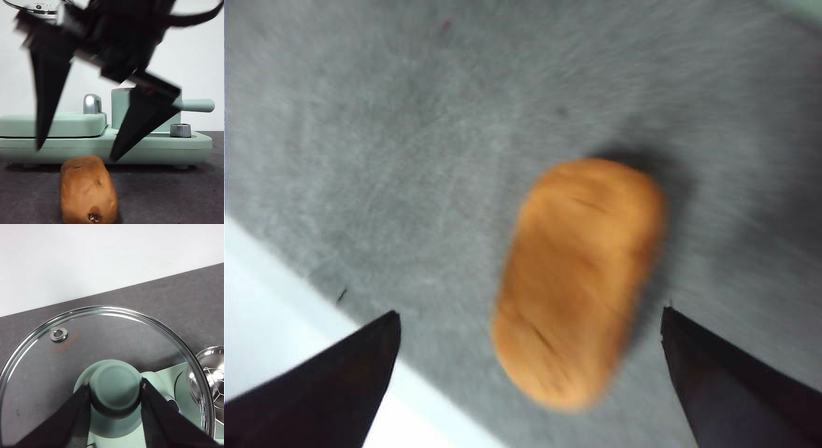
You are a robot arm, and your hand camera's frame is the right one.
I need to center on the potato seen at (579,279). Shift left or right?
right

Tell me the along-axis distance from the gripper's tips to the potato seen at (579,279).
1 centimetre

